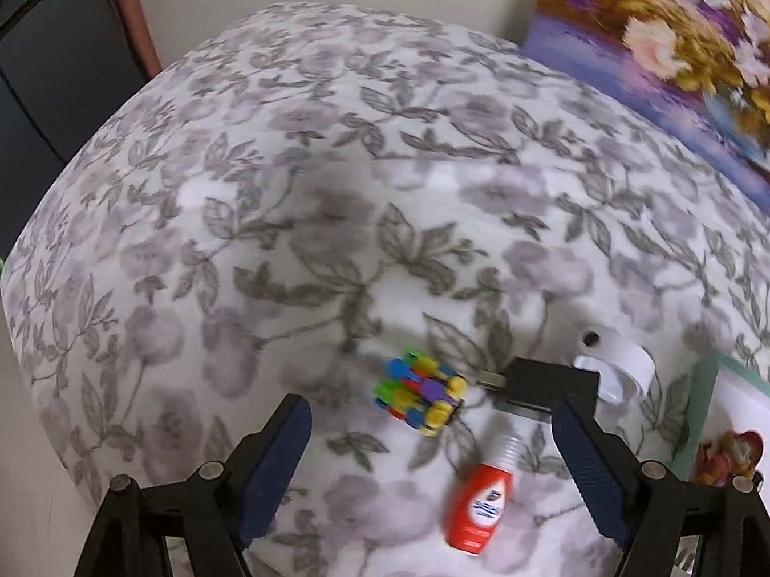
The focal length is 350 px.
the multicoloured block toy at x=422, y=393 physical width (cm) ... 4.0
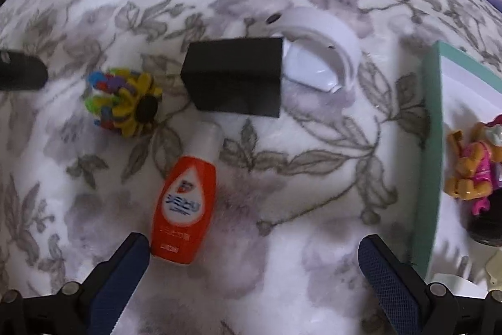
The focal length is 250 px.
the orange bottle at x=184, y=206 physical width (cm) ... 2.6
